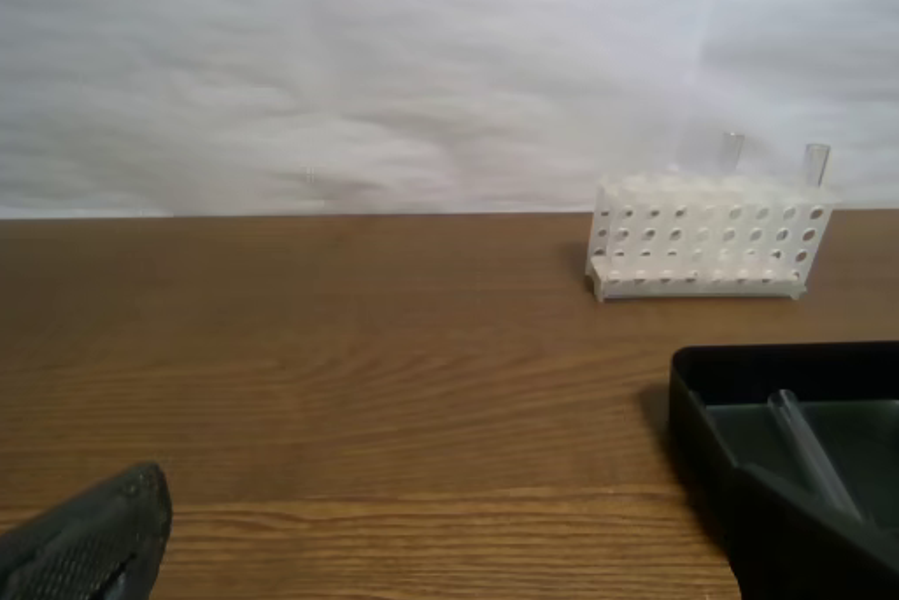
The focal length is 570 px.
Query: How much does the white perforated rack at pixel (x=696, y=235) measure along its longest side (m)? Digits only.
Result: 0.19
